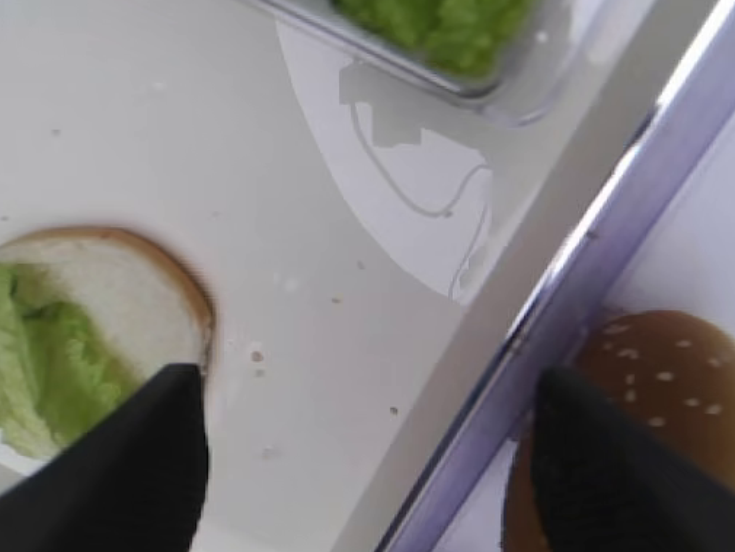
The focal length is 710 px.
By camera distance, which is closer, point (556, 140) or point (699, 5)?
point (699, 5)

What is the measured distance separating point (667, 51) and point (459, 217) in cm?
7.1

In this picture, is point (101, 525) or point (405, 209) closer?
point (101, 525)

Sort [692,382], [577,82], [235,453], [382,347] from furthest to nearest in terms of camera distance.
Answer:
[235,453], [382,347], [577,82], [692,382]

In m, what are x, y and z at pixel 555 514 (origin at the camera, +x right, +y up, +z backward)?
(0.028, -0.035, -0.109)

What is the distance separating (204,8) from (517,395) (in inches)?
6.04

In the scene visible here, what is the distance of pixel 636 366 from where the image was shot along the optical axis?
0.168 metres

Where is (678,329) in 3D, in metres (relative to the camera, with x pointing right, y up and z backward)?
(0.075, -0.013, -0.172)

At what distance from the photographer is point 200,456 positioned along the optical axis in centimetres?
11.8

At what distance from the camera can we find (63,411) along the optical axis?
0.228m

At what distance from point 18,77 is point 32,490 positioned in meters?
0.175

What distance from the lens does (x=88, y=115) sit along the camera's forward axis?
219mm

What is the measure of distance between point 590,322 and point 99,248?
0.154 m

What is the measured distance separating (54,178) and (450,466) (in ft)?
0.539

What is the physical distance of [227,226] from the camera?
22.7cm

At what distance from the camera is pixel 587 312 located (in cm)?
21.8

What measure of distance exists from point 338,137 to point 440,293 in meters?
0.058

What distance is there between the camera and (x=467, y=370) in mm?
234

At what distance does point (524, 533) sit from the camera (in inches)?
7.05

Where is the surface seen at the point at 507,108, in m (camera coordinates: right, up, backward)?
(0.039, 0.047, -0.195)

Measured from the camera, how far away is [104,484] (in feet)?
0.273

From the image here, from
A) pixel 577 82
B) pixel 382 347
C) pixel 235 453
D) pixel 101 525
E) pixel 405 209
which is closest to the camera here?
pixel 101 525
